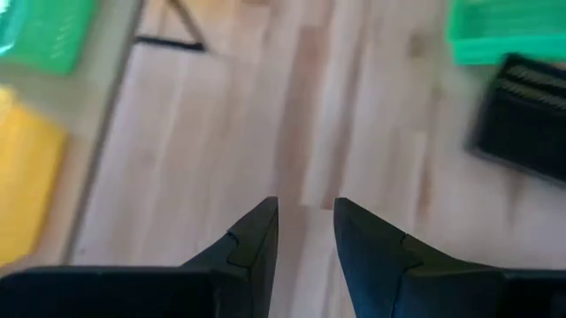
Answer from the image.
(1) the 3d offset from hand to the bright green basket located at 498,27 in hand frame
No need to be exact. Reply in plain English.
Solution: Estimate: 260 millimetres to the right, 93 millimetres up and 301 millimetres forward.
